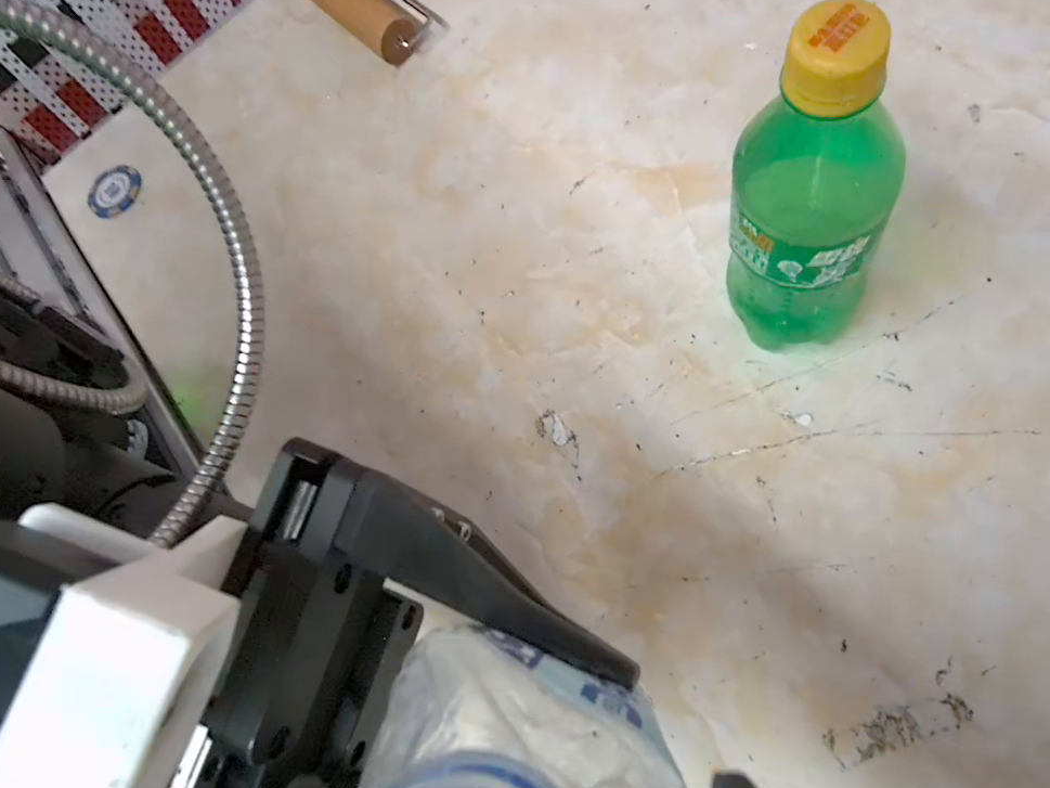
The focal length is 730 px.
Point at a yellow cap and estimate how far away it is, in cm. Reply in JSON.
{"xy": [833, 77], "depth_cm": 22.6}
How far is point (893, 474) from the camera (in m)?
0.331
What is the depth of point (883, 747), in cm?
29.5
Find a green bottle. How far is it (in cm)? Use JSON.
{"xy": [819, 149], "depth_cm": 25.0}
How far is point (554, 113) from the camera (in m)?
0.449
